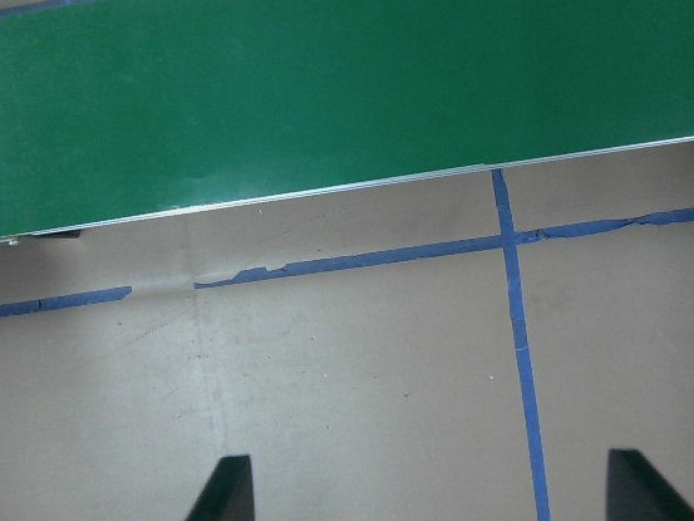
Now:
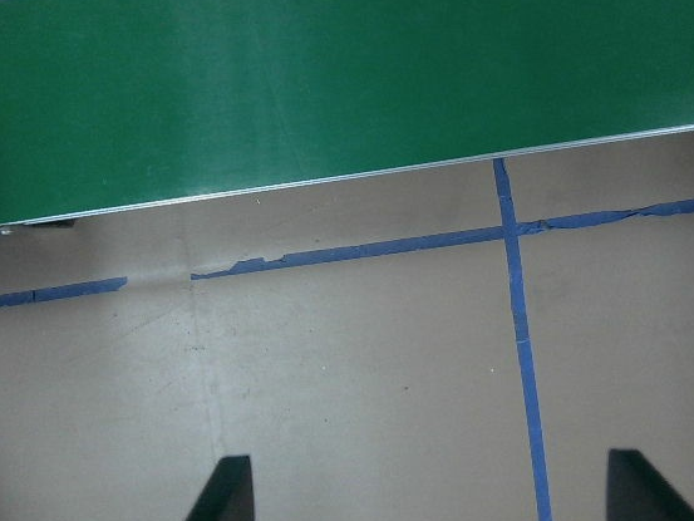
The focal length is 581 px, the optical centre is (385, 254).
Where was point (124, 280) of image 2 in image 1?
[129, 289]
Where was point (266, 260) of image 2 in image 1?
[268, 269]
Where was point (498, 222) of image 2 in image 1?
[497, 232]
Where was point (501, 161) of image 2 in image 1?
[499, 172]
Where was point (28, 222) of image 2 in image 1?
[35, 233]
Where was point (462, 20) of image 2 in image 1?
[460, 34]
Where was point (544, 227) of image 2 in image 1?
[542, 236]
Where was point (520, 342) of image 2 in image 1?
[519, 349]
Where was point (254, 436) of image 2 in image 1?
[256, 443]
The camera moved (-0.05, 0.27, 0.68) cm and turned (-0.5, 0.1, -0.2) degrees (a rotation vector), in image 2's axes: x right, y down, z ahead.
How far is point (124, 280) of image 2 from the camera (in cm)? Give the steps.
In image 1: (129, 289)
Lens distortion: small
Without the rotation = (129, 289) rotated by (0.5, -0.1, 0.2) degrees = (128, 283)
Disparity in x = 128 - 124 = 4 px, too small to triangulate
Depth by eye ≈ 46.2 cm
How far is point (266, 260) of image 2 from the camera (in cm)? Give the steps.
In image 1: (268, 269)
Lens distortion: small
Without the rotation = (268, 269) rotated by (0.5, -0.1, 0.2) degrees = (267, 264)
Disparity in y = 264 - 260 = 4 px, too small to triangulate
Depth by eye ≈ 45.5 cm
